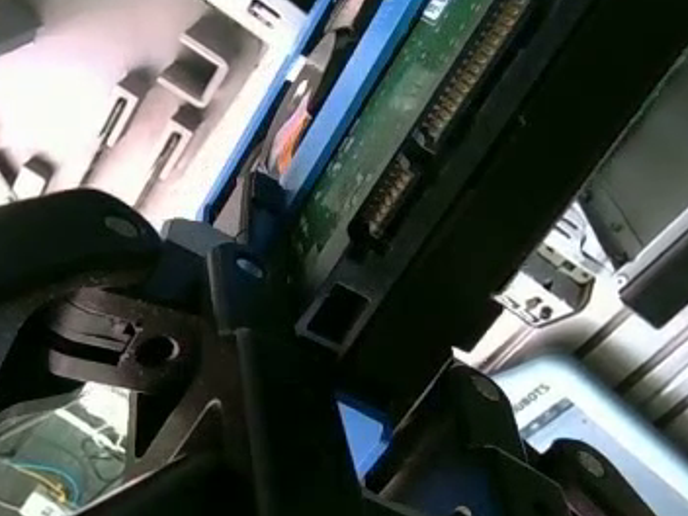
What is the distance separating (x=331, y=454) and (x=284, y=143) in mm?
111

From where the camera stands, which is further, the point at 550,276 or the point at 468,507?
the point at 550,276

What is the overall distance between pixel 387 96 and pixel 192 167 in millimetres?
353

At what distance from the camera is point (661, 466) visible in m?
0.518

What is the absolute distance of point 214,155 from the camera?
0.471 metres

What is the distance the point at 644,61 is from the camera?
11.3cm

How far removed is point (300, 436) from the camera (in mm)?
85

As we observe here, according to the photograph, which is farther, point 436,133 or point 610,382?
point 610,382

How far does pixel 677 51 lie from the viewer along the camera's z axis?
0.113 metres

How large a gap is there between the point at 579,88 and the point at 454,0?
2.8cm

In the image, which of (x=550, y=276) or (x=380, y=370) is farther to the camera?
(x=550, y=276)

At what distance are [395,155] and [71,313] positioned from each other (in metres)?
0.053

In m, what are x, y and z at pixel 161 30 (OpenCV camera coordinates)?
(-0.105, -0.130, 0.443)

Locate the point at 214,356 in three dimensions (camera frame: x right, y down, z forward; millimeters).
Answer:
(-17, 13, 100)

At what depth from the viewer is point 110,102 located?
17.35 inches

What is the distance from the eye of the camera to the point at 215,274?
115mm

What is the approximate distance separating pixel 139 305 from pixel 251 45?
357mm

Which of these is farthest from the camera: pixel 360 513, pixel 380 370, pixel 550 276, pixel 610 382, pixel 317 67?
pixel 610 382

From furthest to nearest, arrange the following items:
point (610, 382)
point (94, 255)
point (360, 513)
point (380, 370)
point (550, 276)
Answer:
point (610, 382) → point (550, 276) → point (380, 370) → point (94, 255) → point (360, 513)

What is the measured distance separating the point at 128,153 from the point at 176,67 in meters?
0.072

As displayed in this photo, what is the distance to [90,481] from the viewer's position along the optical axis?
5.492 feet

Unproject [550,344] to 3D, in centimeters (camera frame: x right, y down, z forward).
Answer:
(13.3, 5.7, 51.8)

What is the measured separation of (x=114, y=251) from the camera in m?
0.105
